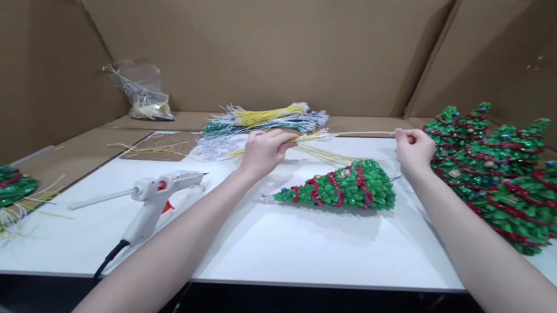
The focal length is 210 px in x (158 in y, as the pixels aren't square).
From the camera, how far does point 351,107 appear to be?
2.170 feet

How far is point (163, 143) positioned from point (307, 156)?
35.9 cm

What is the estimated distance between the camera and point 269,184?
1.333ft

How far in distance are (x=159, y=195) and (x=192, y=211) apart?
0.199ft

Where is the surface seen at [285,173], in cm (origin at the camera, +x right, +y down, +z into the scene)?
(1.4, 4.4, 43.6)

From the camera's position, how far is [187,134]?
57.1 cm

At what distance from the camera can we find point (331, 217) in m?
0.339

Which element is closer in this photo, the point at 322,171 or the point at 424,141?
the point at 424,141

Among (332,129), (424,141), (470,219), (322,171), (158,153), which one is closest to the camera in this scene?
(470,219)

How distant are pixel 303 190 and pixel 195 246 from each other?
0.165 m

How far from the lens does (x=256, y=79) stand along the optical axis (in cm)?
60.6

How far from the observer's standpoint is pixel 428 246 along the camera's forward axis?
0.302 meters

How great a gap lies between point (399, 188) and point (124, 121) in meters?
0.787

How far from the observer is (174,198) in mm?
378

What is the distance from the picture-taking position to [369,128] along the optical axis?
607mm

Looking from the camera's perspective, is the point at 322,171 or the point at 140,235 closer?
the point at 140,235

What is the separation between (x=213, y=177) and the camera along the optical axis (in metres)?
0.429

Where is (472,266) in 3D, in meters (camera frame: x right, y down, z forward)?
(0.213, 0.157, 0.248)

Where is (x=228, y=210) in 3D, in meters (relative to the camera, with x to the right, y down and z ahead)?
(-0.067, 0.093, 0.299)

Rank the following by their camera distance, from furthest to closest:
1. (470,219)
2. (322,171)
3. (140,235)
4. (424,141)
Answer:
(322,171), (424,141), (140,235), (470,219)

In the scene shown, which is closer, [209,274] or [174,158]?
[209,274]

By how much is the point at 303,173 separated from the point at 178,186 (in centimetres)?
22.9

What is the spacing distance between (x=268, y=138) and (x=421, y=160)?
0.248 m
